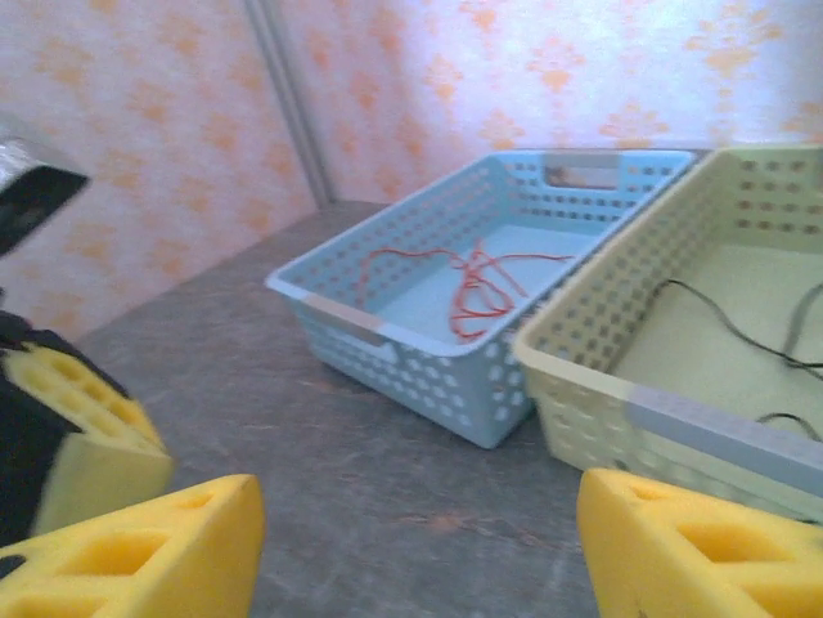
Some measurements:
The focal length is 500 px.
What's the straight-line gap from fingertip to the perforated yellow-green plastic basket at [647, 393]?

13.5cm.

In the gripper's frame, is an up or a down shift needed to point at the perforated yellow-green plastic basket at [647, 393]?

Down.

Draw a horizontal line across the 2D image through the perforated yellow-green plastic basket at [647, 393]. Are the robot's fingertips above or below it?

Below.

